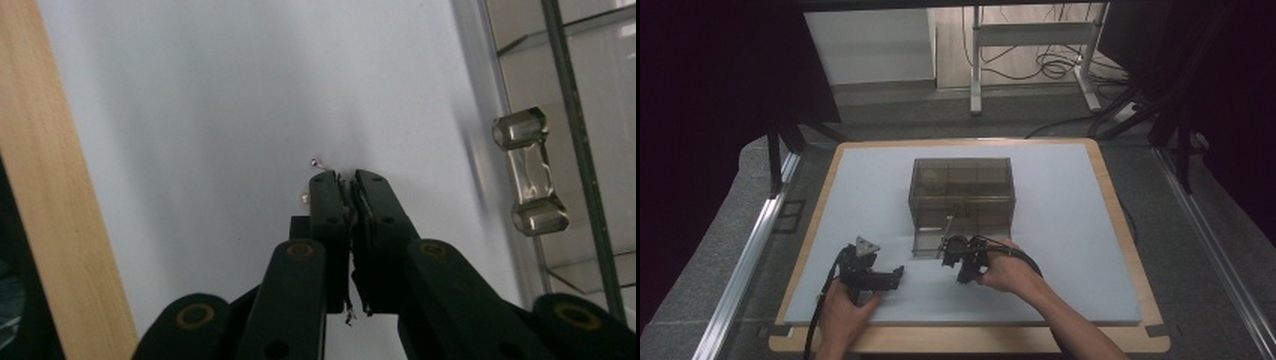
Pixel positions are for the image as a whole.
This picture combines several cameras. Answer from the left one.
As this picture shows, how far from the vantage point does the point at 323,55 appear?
0.107m

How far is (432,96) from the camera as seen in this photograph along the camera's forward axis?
106mm

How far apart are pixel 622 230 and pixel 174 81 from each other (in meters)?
0.157

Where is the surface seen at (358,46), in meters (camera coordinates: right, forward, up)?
(0.013, 0.106, 0.044)

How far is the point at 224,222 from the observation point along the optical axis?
0.116 m

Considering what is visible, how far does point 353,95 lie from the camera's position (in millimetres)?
108

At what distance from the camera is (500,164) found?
10.7 centimetres

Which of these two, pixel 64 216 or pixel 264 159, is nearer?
pixel 264 159

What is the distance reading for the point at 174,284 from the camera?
120 millimetres

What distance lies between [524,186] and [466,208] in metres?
0.022

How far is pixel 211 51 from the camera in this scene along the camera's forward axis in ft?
0.361

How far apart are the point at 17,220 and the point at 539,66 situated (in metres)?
0.217

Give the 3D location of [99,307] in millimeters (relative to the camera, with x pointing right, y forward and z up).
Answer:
(-97, 143, -56)

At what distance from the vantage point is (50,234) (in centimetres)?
14.2

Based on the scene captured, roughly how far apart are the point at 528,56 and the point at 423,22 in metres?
0.035

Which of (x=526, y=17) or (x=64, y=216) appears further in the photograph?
(x=64, y=216)

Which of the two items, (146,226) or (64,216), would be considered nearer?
(146,226)

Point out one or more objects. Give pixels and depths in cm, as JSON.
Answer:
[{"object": "small earring", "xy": [315, 163], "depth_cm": 11.1}]
